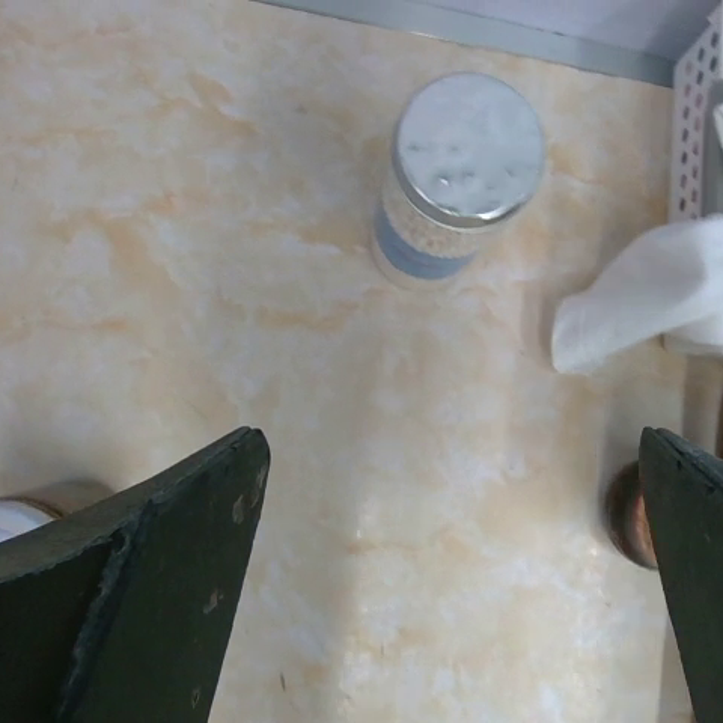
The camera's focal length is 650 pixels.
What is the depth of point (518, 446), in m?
0.391
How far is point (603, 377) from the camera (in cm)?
40.4
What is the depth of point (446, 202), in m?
0.239
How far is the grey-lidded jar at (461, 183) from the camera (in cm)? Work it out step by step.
Real size ≈ 5.3 cm
Endpoints: (391, 167), (529, 199)
Size in the image = √((529 − 391)² + (199 − 167)²) = 142 px
Distance from the camera = focal length × real size ÷ size in the image = 650 × 5.3 ÷ 142 = 24.3 cm
